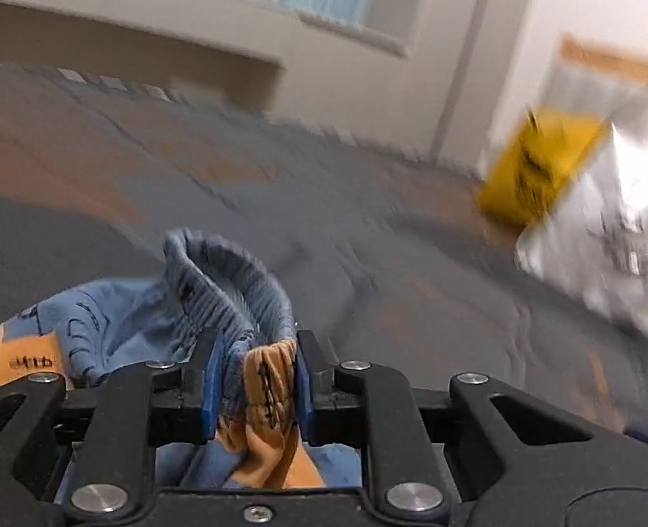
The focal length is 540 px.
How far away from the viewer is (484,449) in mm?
80

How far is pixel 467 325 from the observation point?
55.8 cm

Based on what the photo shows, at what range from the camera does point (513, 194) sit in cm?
104.6

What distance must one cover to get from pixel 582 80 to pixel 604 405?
1.424 m

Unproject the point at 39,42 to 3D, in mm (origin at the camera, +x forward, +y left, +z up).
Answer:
(1758, 1115, 863)

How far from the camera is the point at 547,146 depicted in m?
0.891

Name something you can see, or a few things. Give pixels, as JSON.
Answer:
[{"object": "gathered elastic waistband", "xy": [231, 286]}]

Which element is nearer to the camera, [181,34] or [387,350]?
[387,350]

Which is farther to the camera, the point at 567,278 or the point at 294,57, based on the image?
the point at 294,57

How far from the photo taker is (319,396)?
0.105 metres

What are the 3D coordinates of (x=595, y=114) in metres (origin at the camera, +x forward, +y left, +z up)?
(1.491, -0.872, 0.444)

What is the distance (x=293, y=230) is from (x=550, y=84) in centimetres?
142.9

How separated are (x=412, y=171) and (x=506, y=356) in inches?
34.69

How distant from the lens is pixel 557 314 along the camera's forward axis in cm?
68.3

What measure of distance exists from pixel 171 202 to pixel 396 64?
63.51 inches

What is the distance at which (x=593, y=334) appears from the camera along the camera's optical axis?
65.1cm

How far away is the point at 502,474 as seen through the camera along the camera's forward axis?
70mm

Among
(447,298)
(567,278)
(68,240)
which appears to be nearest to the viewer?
(68,240)
